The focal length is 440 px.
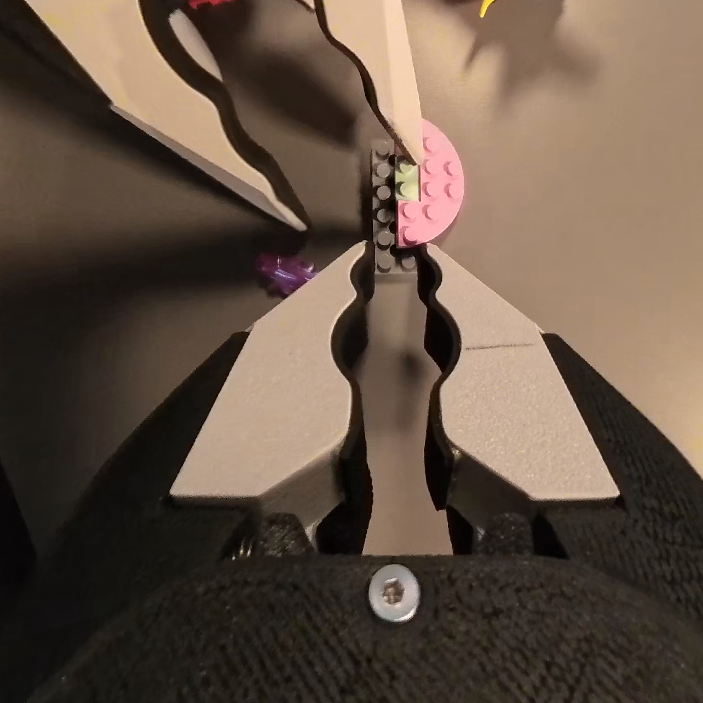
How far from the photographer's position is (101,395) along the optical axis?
0.550 ft

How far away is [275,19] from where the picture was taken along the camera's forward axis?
0.502 ft

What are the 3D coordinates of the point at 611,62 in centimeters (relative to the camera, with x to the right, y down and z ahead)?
(9.5, -10.6, 13.7)

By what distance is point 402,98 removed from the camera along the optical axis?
0.116m

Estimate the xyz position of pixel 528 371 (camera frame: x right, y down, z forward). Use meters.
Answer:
(0.035, 0.003, 0.084)

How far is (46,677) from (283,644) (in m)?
0.026

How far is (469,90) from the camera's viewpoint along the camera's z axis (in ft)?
0.475

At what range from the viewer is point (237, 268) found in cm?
15.9

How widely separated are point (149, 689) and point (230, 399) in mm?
42

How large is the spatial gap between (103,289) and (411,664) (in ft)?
0.523

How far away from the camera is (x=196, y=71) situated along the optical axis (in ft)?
0.382

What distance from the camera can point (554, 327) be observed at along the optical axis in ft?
0.477

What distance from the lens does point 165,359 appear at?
0.164 m

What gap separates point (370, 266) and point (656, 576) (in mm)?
94

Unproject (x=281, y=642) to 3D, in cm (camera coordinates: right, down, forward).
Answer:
(-0.7, 2.9, 5.3)

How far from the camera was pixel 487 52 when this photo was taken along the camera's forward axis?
0.143 m
